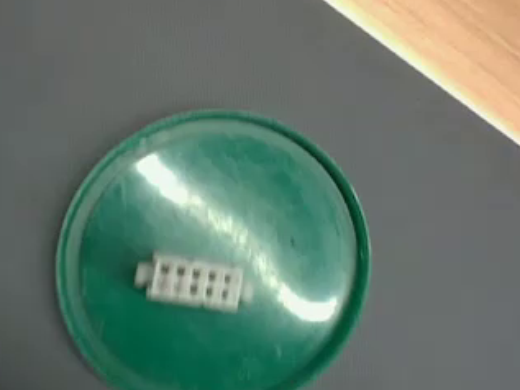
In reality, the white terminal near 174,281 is 14 millimeters wide.
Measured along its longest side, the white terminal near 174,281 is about 33 millimeters.
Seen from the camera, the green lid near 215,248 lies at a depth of 289 millimeters.
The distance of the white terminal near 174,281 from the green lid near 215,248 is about 15 millimeters.
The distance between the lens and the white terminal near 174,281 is 283 millimeters.
